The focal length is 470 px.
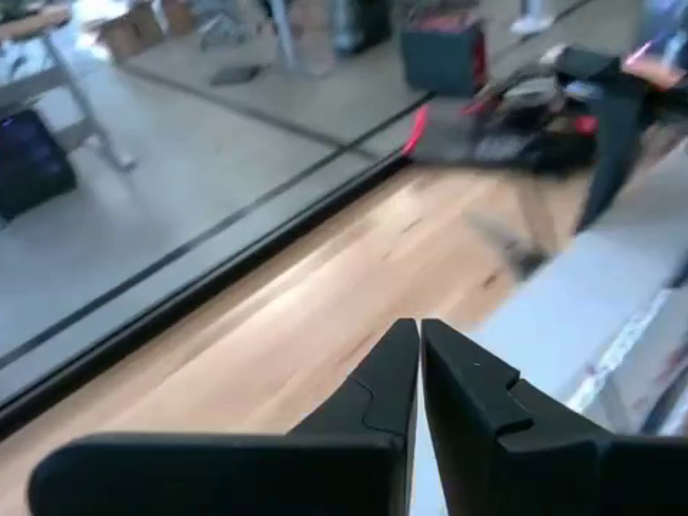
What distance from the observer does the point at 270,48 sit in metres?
4.462

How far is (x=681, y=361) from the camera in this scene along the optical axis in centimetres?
32.1

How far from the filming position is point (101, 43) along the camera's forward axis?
13.667 feet

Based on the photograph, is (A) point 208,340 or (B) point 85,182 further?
(B) point 85,182

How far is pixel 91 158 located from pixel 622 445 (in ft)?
11.918

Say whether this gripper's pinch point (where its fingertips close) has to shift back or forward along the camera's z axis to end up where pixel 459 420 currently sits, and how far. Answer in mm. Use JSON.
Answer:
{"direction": "back", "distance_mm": 35}

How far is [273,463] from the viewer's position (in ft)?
0.113

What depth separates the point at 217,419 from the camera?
0.373 metres

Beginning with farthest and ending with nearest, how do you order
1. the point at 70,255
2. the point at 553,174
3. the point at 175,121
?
the point at 175,121 > the point at 70,255 > the point at 553,174

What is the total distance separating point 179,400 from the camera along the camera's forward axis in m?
0.396

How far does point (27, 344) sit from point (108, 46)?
3.315 meters

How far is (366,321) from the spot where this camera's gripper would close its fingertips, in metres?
0.312

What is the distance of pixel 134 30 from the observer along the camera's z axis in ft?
14.145

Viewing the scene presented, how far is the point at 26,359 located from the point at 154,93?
2837 mm

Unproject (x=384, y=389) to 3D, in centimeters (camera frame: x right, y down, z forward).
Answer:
(0.6, 2.0, 7.0)

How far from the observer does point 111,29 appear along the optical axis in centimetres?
417.7

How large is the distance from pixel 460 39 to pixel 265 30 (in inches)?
107.13

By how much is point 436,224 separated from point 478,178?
3.85 inches

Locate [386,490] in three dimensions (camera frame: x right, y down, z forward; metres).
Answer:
(0.003, 0.018, 0.035)

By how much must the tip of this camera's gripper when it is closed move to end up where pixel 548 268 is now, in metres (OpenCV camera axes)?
(0.087, -0.015, 0.121)

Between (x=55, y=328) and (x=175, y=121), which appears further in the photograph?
(x=175, y=121)

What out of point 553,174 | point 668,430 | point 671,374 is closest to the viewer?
point 668,430

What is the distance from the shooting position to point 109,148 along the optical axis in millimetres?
2986

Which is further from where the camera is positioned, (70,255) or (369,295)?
(70,255)

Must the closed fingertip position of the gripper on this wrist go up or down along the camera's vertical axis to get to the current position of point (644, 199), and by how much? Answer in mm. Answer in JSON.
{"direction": "up", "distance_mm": 53}

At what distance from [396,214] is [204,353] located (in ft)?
0.832

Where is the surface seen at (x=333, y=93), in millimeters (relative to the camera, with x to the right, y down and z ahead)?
(-70, -1164, 3314)
